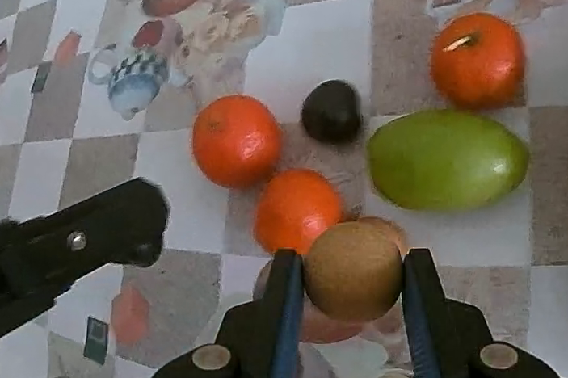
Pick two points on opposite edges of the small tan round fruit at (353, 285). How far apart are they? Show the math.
Actual size ≈ 2.5 cm
Opposite edges: (353, 221), (353, 321)
Size in the image = 321 - 221 = 100 px
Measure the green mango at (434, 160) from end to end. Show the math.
Actual size ≈ 5.7 cm
Opposite edges: (368, 160), (528, 160)
Size in the image = 528 - 368 = 160 px
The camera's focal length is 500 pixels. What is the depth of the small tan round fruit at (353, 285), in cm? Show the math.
Depth = focal length * actual size / size in the image = 500 * 2.5 / 100 = 12.5 cm
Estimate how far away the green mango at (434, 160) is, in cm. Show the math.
Depth = focal length * actual size / size in the image = 500 * 5.7 / 160 = 17.8 cm
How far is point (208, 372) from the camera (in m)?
0.074
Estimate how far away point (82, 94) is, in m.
0.298
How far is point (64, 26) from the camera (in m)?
0.332
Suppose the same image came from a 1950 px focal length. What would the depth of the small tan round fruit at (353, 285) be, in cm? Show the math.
Depth = focal length * actual size / size in the image = 1950 * 2.5 / 100 = 48.8 cm
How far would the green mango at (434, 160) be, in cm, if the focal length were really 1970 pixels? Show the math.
Depth = focal length * actual size / size in the image = 1970 * 5.7 / 160 = 70.2 cm
